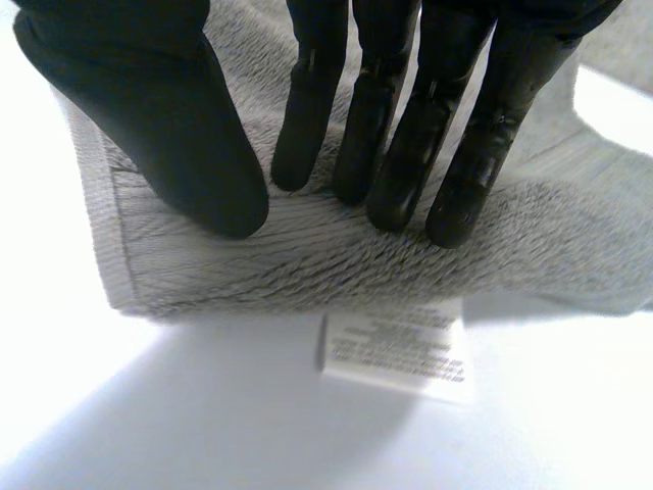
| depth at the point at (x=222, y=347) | 110 millimeters |
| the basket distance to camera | basket not found |
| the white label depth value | 121 millimeters |
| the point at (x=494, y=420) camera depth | 116 millimeters |
